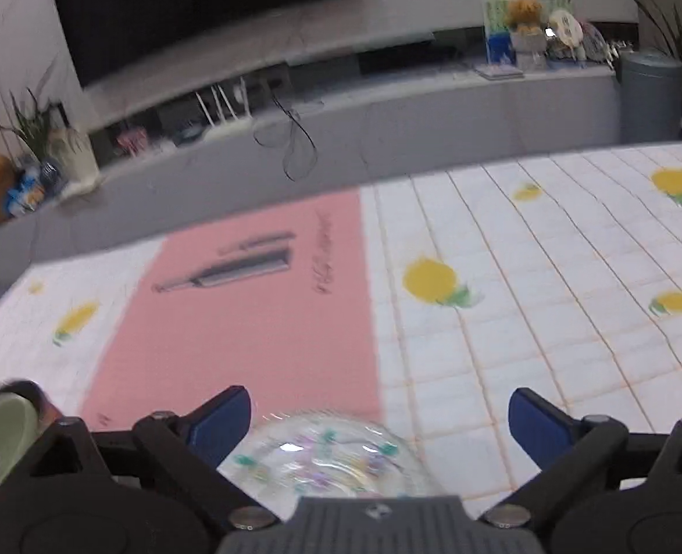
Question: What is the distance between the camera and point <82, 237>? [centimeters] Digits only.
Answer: 167.0

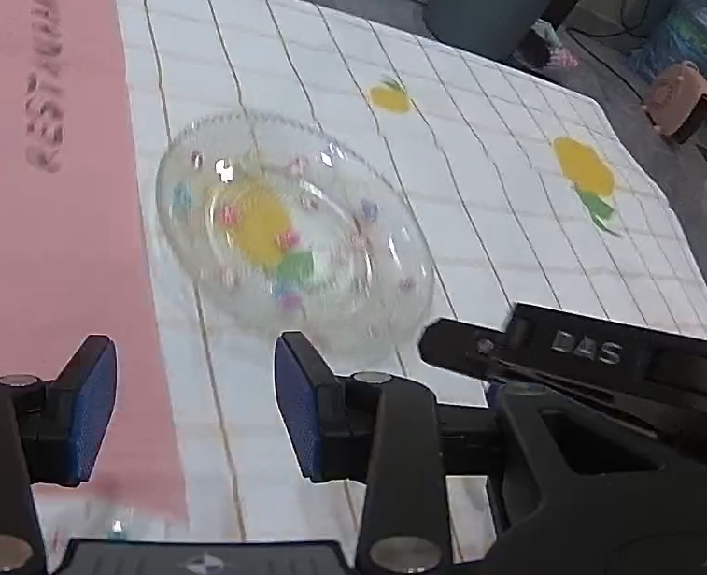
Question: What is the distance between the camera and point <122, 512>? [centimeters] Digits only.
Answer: 22.1

